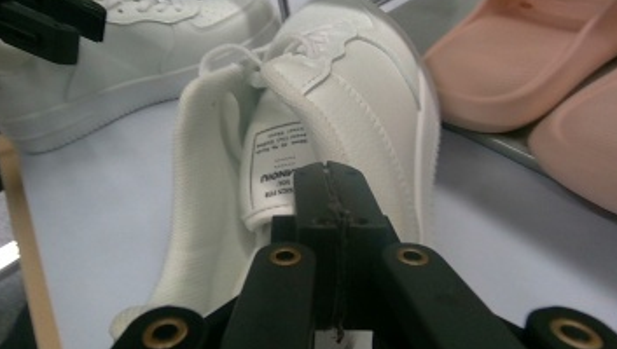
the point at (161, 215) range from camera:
254mm
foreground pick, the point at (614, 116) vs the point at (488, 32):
The point at (614, 116)
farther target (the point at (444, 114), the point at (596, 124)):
The point at (444, 114)
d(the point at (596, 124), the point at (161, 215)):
256mm
